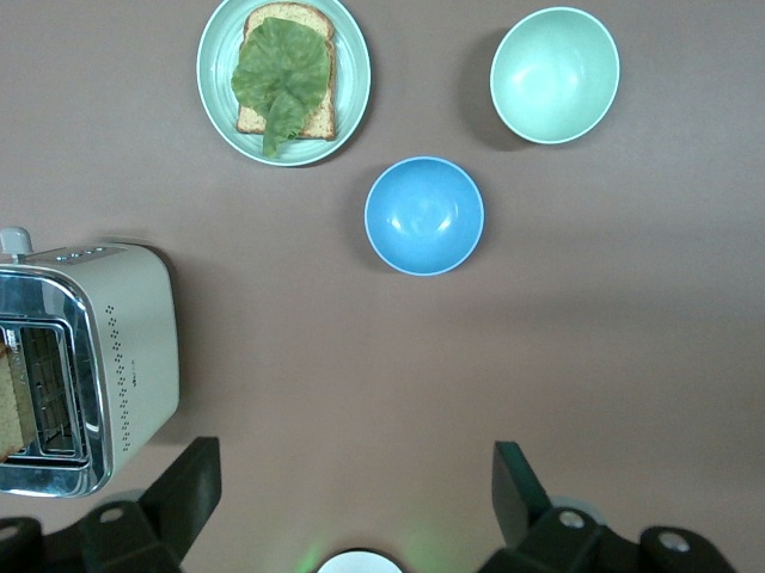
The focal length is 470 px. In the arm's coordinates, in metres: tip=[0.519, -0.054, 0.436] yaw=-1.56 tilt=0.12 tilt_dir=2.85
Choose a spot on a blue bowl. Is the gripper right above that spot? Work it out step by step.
Blue bowl: at (423, 211)
Going straight down, the gripper lands at: (390, 270)
Error right in the image ≈ 0.043 m
Error up in the image ≈ 0.074 m
Image right, in the arm's axes = (cos(yaw), sin(yaw)) = (cos(-1.56), sin(-1.56)) = (0.011, -1.000)
Image up, in the arm's axes = (-sin(yaw), cos(yaw)) = (1.000, 0.011)
Move = error right · image right + error up · image up = 0.043 · (0.011, -1.000) + 0.074 · (1.000, 0.011) = (0.074, -0.042) m
New position = tip + move = (0.519, -0.054) + (0.074, -0.042) = (0.593, -0.096) m
Distance to move = √(0.074² + (-0.042)²) = 0.085 m
Lined up (within 0.02 m)? 0.085 ≥ 0.02, so no
